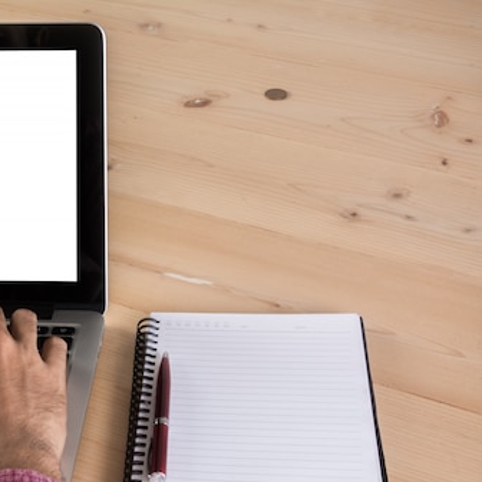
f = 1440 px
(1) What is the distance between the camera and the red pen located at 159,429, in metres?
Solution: The camera is 1.009 m from the red pen located at 159,429.
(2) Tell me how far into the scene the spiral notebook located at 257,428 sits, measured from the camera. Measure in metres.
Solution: Somewhere near 1.015 m.
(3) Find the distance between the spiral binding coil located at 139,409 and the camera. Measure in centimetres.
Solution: It's roughly 104.0 cm from the lens.
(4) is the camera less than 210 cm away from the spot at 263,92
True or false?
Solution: true
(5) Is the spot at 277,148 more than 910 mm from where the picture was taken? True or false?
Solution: true
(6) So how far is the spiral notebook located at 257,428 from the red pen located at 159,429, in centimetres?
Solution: About 7.0 cm apart.
